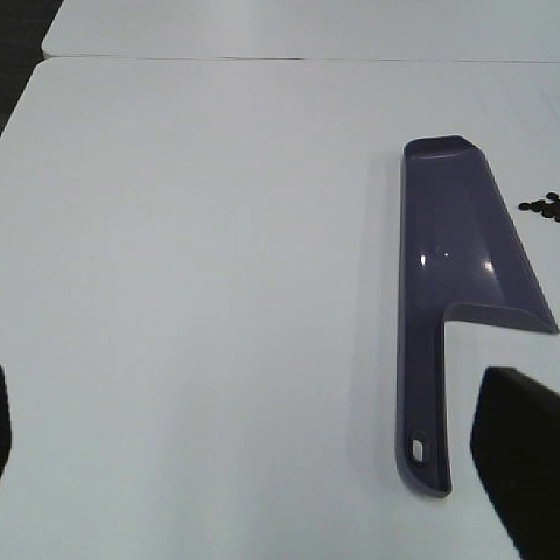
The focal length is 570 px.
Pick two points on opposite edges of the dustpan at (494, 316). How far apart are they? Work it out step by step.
Physical size ≈ 11.1 cm
Edge pixels: (399, 315), (553, 318)
Size in the image = √((553 - 399)² + (318 - 315)²) = 154 px
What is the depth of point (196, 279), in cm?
45.7
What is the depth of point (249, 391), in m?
0.39
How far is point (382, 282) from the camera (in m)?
0.45
